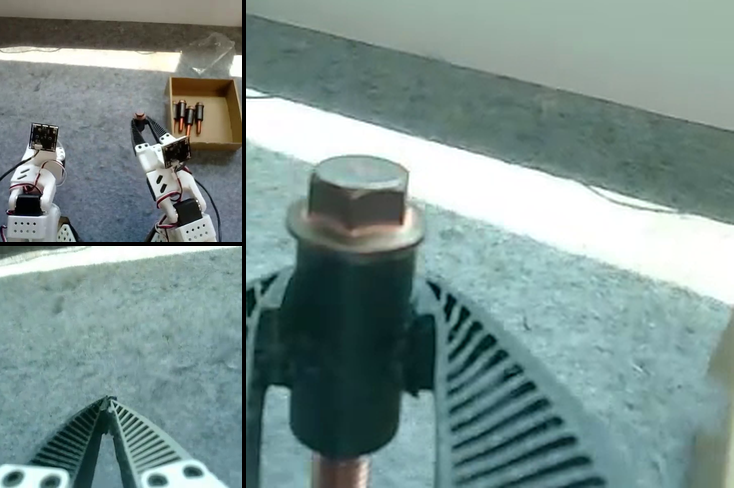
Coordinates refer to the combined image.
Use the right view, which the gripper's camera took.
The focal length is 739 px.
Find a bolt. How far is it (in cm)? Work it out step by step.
Position in the image: (360, 197)
Opposite edges: (309, 192), (407, 192)
Size in the image = 407 - 309 = 98 px
Real size: about 1.4 cm
Depth = focal length * real size / size in the image = 739 * 1.4 / 98 = 10.6 cm
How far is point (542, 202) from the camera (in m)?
0.374
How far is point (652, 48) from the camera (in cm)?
44.7
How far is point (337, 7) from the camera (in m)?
0.527
